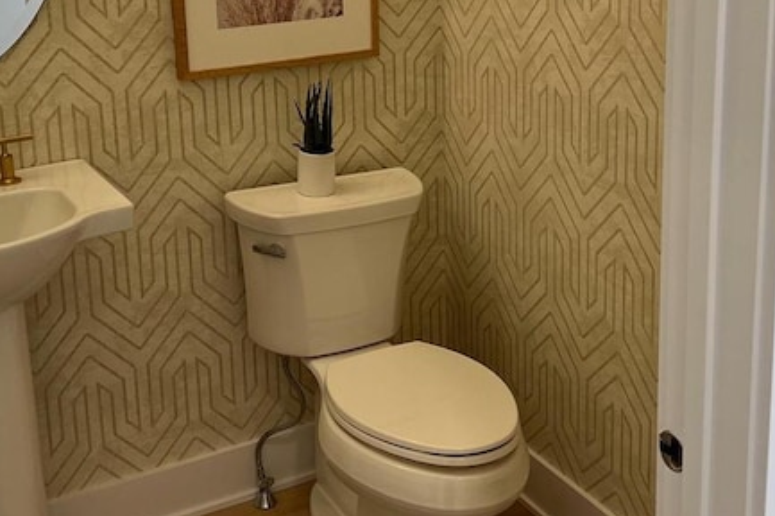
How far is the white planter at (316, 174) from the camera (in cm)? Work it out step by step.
Edge pixels: (316, 154), (316, 198)
True span ~ 9.5 cm
Span in the image = 198 - 154 = 44 px
Focal length ~ 1160 px
Distance = focal length * true span / span in the image = 1160 * 9.5 / 44 = 250.5 cm
